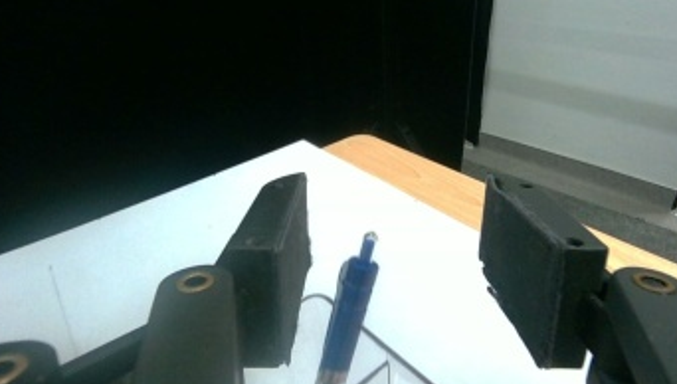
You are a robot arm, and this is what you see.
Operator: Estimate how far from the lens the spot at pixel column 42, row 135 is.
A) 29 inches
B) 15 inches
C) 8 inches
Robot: A)
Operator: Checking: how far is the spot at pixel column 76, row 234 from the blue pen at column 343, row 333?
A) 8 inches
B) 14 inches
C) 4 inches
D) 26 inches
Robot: B)
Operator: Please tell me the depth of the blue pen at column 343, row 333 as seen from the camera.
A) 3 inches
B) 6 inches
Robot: B)
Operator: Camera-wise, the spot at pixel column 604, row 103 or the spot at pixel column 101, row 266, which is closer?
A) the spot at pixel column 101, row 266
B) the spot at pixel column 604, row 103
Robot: A)
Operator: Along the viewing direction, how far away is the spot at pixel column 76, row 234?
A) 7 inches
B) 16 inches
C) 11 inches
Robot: B)
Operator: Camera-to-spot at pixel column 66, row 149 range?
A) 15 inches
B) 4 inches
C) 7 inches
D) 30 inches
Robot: D)
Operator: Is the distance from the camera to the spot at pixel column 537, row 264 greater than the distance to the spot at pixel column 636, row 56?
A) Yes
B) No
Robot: B)
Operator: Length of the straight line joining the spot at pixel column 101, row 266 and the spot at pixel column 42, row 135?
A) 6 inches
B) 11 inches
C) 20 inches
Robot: C)
